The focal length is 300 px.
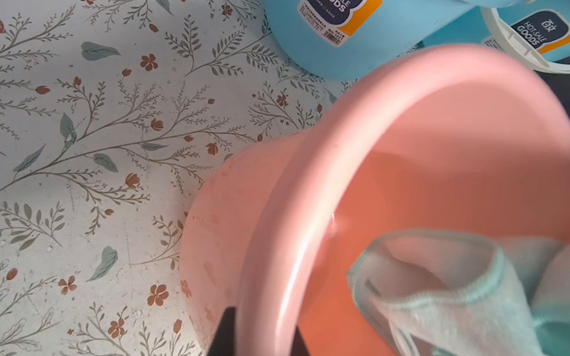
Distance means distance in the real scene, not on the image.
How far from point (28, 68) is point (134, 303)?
0.681ft

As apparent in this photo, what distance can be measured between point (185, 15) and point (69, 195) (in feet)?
0.657

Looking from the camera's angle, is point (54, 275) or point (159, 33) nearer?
point (54, 275)

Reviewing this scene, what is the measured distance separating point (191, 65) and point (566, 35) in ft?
1.267

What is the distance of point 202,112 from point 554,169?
25.2cm

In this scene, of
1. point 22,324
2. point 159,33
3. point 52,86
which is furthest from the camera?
point 159,33

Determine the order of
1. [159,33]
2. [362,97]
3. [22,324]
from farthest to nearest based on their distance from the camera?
[159,33]
[22,324]
[362,97]

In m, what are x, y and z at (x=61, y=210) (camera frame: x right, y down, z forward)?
(-0.181, 0.024, 0.225)

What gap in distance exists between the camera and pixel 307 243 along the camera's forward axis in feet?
0.214

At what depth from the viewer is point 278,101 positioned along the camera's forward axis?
32.4 cm

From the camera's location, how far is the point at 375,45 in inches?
10.30

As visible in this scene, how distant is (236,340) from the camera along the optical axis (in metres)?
0.071

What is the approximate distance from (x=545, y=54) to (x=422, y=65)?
1.252ft

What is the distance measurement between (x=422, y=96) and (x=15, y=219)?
0.281 metres

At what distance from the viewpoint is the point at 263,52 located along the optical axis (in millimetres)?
327

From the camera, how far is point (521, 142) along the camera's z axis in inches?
5.28

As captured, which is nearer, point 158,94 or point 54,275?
point 54,275

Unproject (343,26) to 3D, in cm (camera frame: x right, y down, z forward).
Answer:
(4.8, -12.2, 25.1)

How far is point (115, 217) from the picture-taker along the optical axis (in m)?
0.241

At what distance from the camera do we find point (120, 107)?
254mm

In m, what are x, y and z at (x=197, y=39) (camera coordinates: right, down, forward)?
(-0.093, -0.137, 0.296)

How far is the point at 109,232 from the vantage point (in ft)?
0.779

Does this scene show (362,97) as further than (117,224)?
No
